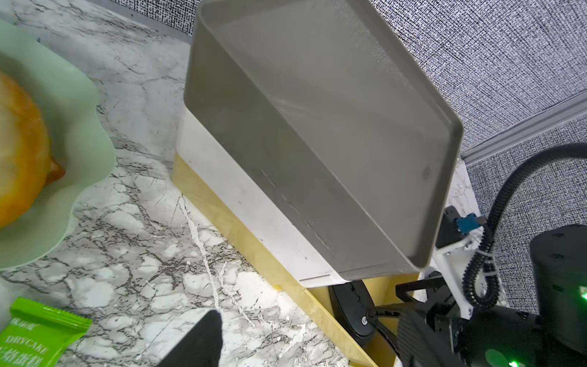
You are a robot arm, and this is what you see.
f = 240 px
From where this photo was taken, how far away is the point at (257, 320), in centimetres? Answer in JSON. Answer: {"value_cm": 29.2}
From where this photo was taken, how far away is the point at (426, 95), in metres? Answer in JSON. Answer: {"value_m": 0.247}
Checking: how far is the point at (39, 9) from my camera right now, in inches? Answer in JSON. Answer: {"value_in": 11.4}
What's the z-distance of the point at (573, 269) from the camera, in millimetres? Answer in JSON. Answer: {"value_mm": 132}
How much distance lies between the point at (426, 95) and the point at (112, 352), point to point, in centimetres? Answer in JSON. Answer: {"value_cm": 38.0}
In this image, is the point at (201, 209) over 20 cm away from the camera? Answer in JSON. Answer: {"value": true}
